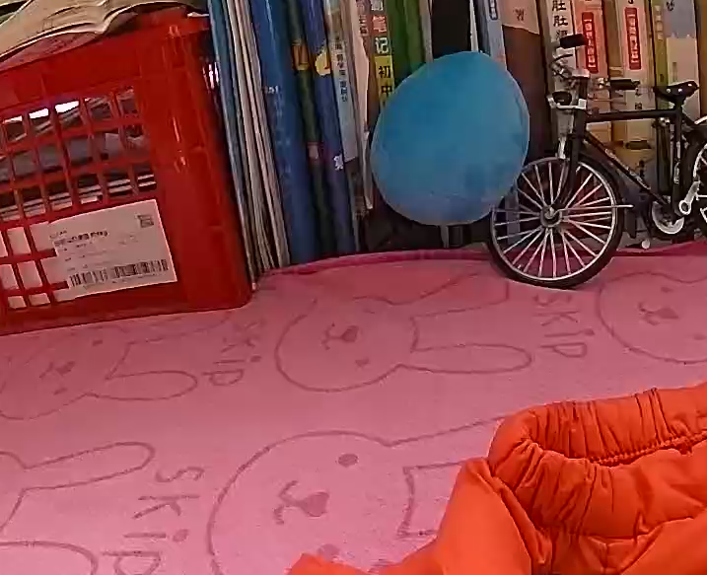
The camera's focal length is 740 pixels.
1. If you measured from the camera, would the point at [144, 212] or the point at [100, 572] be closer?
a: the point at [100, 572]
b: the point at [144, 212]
a
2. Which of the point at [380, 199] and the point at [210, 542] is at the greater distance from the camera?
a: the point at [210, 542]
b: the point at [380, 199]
b
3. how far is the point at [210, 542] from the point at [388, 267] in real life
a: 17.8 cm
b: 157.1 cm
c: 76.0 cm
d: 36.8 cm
a
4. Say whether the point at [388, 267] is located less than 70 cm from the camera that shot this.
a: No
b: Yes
b
